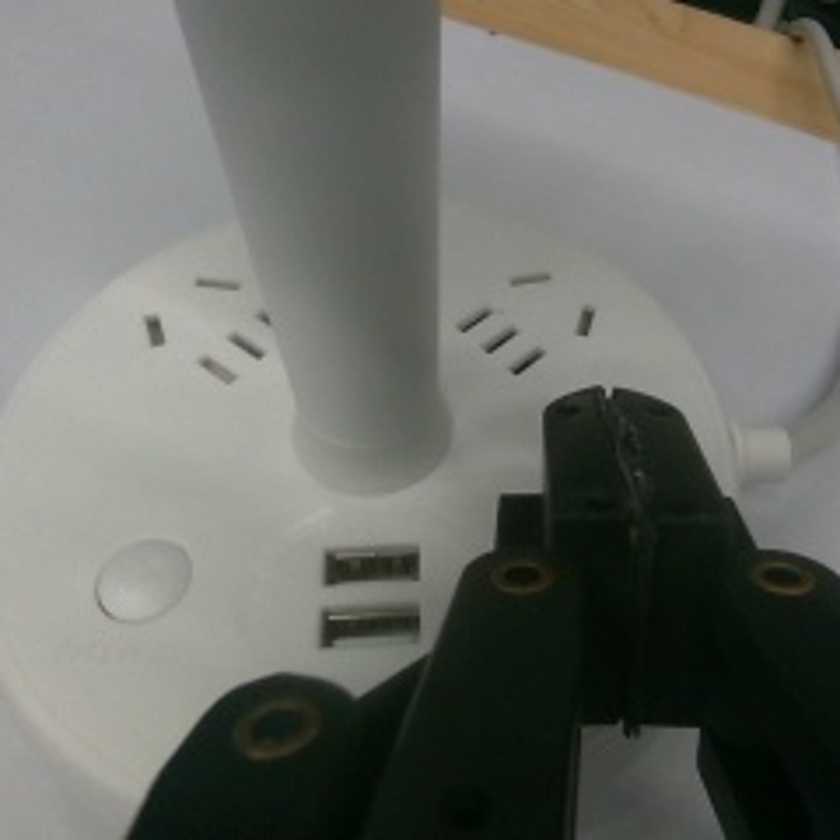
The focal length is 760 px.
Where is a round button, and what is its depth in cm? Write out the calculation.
Position in the image: (141, 579)
Opposite edges: (96, 581), (187, 581)
Size in the image = 187 − 96 = 91 px
Real size ≈ 1.2 cm
Distance = focal length × real size ÷ size in the image = 760 × 1.2 ÷ 91 = 10.0 cm
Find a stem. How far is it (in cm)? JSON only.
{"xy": [323, 211], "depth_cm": 7.4}
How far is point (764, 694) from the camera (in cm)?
6.2
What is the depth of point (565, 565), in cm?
7.4
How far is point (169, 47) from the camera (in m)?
0.227
